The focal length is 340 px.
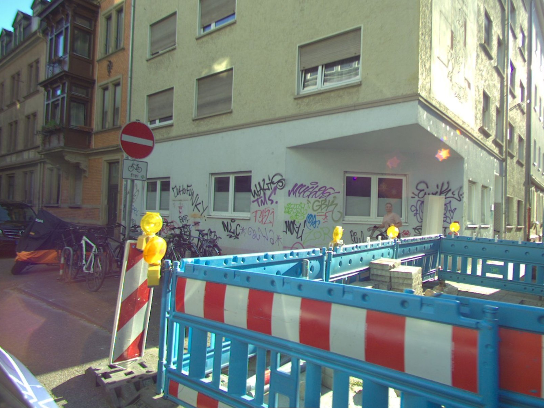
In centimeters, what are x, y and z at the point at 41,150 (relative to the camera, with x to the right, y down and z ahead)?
(-1299, -295, 1980)

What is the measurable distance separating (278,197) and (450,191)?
4.79m

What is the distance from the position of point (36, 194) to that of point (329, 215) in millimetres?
18775

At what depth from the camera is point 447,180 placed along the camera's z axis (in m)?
9.23

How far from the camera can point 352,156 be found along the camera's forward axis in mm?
9105

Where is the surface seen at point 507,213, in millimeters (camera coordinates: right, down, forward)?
(9527, 355, 13278)

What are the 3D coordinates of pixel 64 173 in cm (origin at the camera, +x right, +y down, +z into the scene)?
(-1040, -149, 1751)

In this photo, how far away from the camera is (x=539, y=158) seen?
22230 millimetres

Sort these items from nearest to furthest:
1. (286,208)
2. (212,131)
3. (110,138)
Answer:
1. (286,208)
2. (212,131)
3. (110,138)

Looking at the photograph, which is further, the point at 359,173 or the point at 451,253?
the point at 359,173

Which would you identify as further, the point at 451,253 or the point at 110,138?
the point at 110,138

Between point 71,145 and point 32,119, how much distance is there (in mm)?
8441

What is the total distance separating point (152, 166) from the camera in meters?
13.0

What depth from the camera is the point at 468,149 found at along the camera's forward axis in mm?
9380

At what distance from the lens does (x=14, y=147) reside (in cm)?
2345

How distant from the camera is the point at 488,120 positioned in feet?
38.6

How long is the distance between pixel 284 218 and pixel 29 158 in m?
19.6

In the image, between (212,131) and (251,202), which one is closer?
(251,202)

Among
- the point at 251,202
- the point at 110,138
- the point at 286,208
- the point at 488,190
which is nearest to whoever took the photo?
the point at 286,208

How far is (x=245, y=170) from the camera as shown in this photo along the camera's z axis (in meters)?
9.86

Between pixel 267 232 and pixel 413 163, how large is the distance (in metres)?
4.42

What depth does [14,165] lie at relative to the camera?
22.2 meters

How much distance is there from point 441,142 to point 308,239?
407 centimetres
